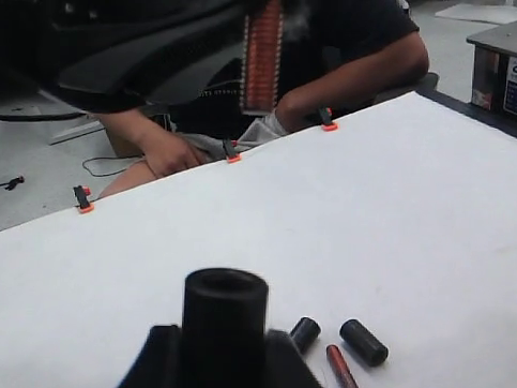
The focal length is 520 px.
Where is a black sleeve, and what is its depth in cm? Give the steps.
Position in the image: (360, 24)
Edges: (321, 28), (417, 28)
Apparent size = 417 - 321 = 96 px
Actual size: about 15.7 cm
Distance = focal length * actual size / apparent size = 520 * 15.7 / 96 = 85.0 cm
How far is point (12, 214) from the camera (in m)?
2.10
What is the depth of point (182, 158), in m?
0.98
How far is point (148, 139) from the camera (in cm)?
102.8
